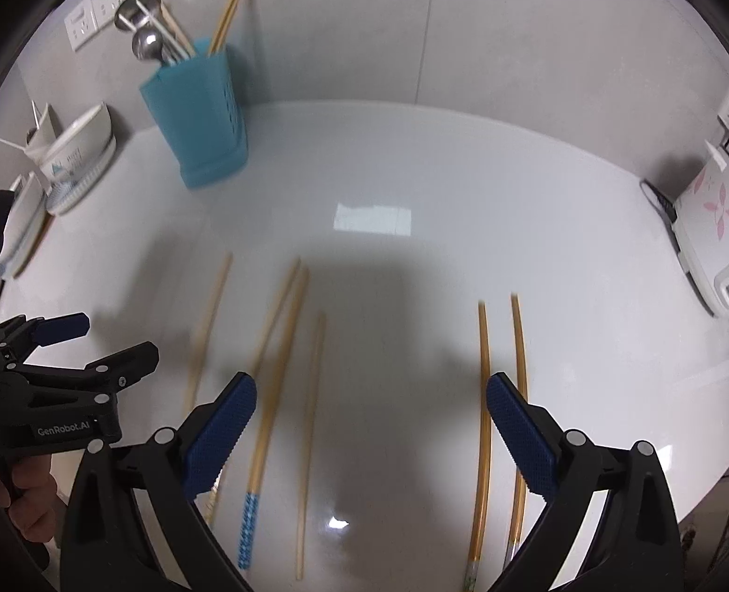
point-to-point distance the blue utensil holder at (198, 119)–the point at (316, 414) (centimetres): 25
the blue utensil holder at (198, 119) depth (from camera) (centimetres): 18
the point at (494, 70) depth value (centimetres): 24
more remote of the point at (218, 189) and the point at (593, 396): point at (218, 189)
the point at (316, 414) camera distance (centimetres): 16
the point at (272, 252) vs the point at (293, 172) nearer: point at (272, 252)
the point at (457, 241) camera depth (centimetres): 22
